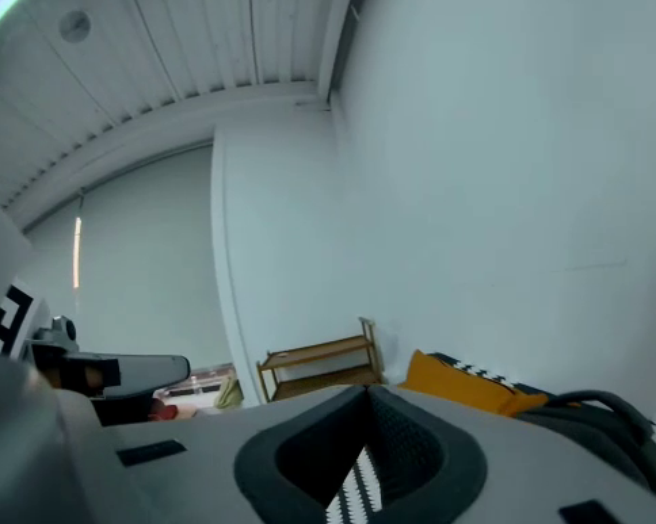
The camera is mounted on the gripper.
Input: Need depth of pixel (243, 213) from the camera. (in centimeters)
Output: 146.8 cm
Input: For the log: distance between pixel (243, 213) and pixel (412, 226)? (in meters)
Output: 1.178 m
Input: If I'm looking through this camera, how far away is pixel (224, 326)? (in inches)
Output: 59.6 in
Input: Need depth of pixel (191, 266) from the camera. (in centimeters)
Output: 156.1 cm
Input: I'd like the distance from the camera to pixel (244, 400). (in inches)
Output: 48.5 in
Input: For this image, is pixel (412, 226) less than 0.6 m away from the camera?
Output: Nope
